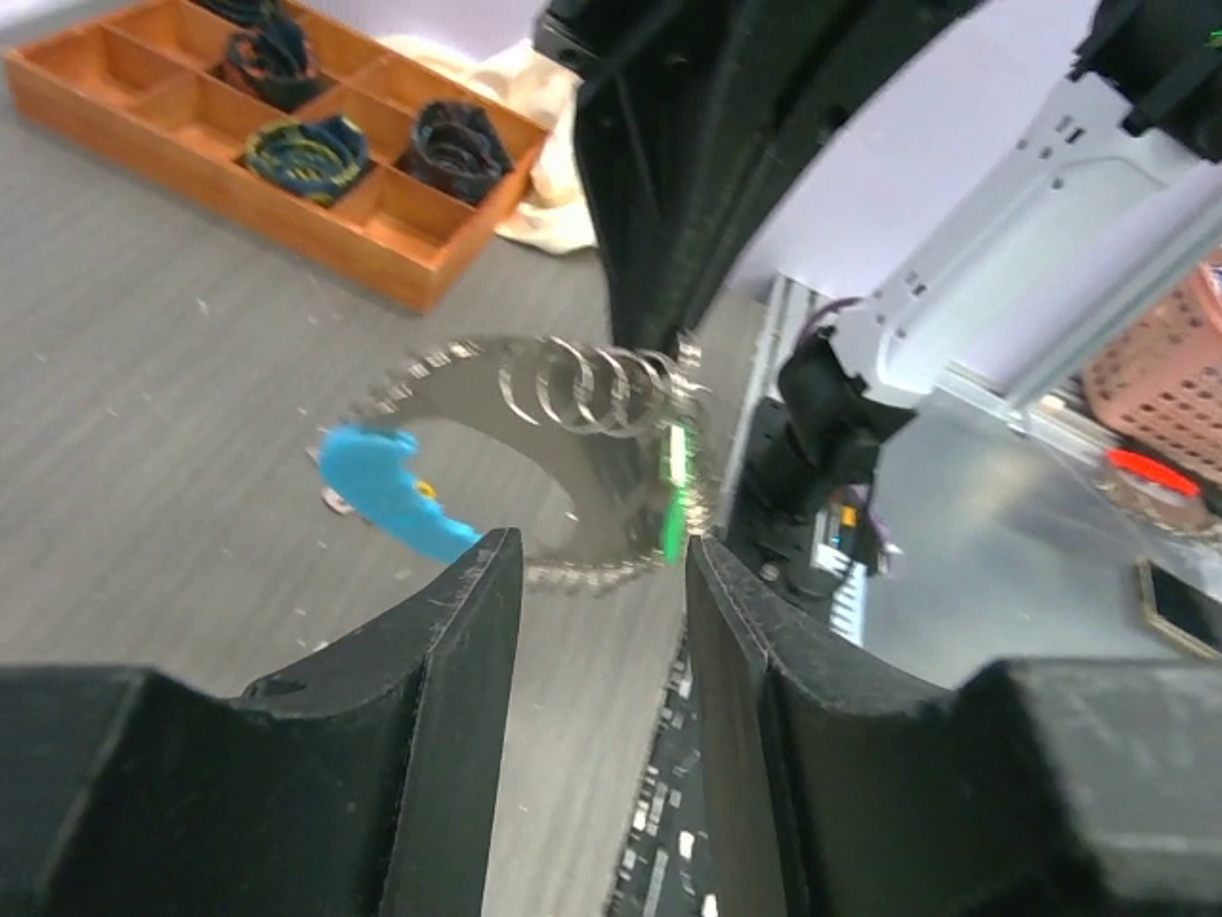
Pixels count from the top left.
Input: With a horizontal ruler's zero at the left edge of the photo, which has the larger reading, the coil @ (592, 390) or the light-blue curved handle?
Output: The coil.
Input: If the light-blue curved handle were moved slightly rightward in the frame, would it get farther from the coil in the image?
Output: No.
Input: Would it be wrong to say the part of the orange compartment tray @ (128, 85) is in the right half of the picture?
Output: Yes.
